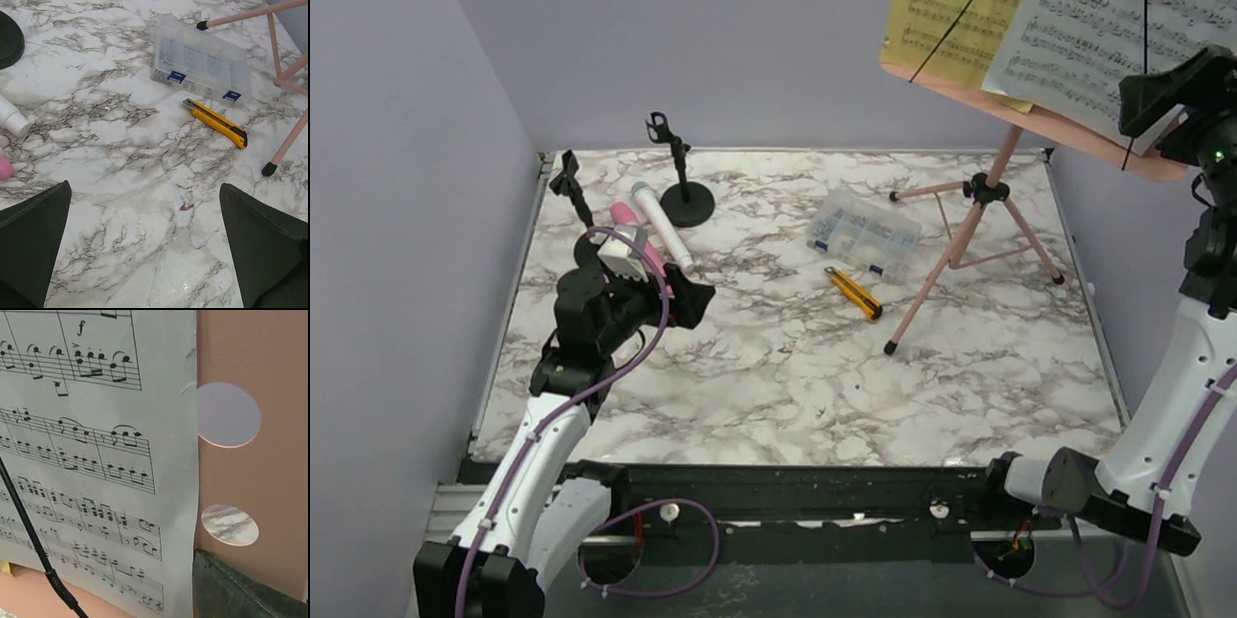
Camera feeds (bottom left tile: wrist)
To center on the pink stand at (274, 421), the arm must translate right.
From the viewpoint of this photo, the pink stand at (274, 421) is 9.7 centimeters away.
